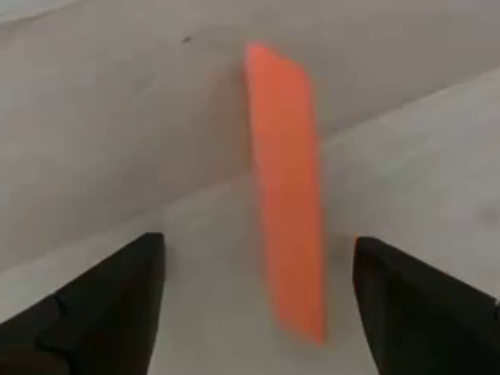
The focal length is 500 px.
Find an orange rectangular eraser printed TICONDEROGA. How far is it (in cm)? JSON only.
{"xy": [279, 88], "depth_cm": 11.0}
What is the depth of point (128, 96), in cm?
10.9
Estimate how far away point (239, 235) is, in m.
0.113
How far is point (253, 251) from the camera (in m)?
0.113
